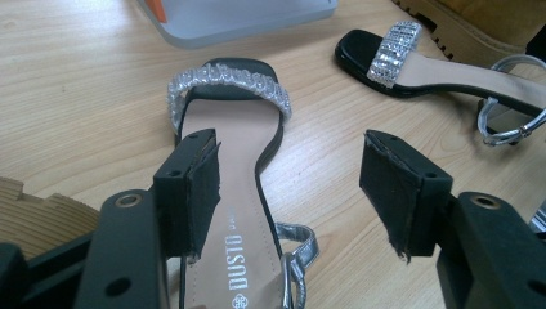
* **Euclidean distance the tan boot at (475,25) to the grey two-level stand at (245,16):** 29.6 cm.
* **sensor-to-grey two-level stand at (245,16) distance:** 31.7 cm.
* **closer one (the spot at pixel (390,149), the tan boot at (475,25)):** The spot at pixel (390,149).
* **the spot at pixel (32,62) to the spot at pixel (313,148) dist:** 24.5 cm.
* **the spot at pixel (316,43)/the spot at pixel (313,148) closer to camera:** The spot at pixel (313,148).
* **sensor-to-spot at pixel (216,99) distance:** 23.3 cm.
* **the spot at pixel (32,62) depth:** 22.8 cm.
